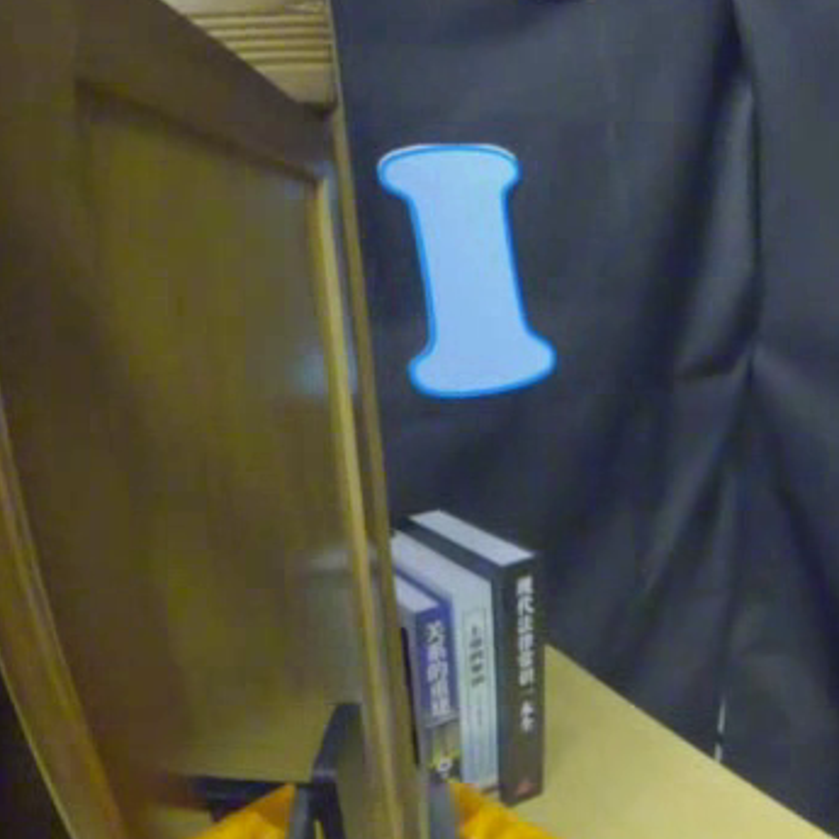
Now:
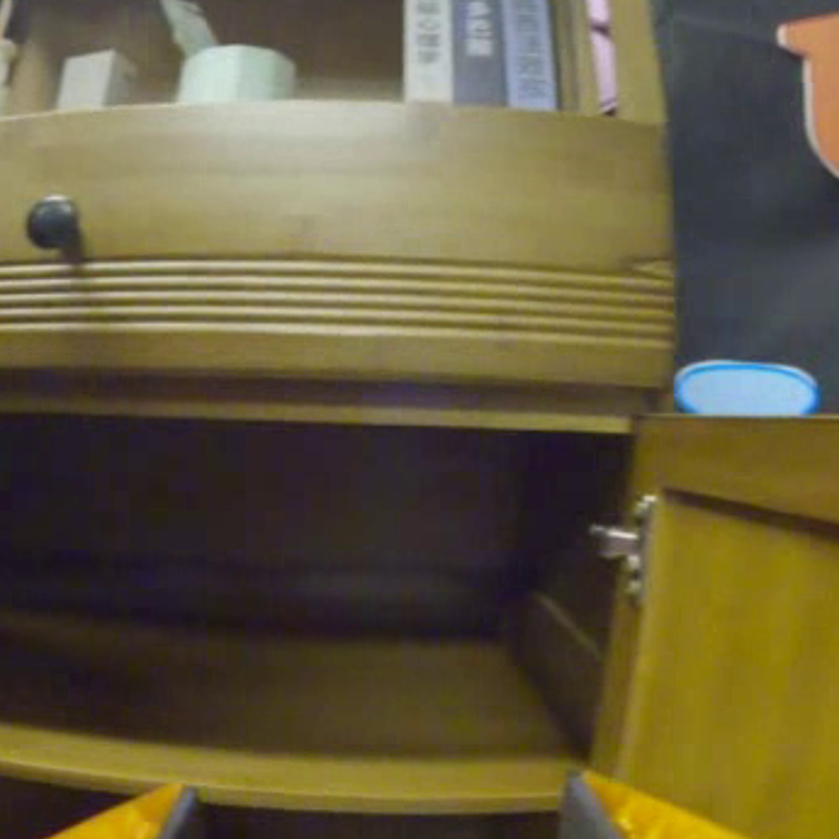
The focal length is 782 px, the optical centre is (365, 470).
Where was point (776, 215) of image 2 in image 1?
[463, 17]
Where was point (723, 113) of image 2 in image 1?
out of view
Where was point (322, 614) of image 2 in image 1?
hidden
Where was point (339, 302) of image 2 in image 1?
hidden
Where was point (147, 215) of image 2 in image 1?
out of view
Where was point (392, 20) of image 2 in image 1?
out of view
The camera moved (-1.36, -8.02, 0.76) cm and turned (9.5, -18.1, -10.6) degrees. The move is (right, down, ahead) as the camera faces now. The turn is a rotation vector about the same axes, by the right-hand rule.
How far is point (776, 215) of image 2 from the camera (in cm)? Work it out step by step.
In image 1: (463, 17)
Lens distortion: too large to triangulate
Depth by eye ≈ 72.7 cm
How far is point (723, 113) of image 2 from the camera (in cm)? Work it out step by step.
In image 1: out of view, so can't triangulate
Depth by eye ≈ 74.4 cm
